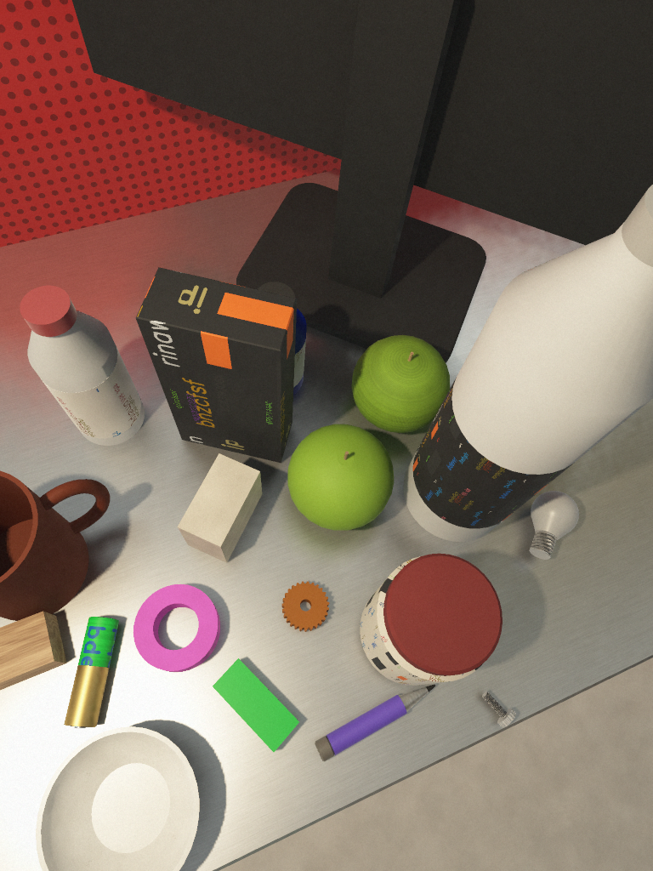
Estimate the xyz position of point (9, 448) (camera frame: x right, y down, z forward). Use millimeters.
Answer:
(-263, 11, 480)

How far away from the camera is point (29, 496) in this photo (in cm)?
36.0

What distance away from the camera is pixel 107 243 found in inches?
22.71

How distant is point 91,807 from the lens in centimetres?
37.7

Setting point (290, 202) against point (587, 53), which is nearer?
point (587, 53)

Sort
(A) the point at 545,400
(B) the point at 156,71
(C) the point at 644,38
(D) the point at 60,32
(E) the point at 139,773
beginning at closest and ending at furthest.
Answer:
(A) the point at 545,400
(C) the point at 644,38
(E) the point at 139,773
(B) the point at 156,71
(D) the point at 60,32

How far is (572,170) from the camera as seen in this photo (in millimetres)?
406

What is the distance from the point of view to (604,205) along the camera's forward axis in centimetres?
41.8

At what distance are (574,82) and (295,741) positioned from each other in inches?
18.48

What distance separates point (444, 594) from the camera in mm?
345

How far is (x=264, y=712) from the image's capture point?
399mm

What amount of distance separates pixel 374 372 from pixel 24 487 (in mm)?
260

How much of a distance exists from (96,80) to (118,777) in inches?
23.93

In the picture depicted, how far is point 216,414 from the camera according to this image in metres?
0.432

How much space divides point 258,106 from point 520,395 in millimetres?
340

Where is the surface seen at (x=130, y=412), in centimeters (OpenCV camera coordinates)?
(-15.8, -1.9, 46.6)
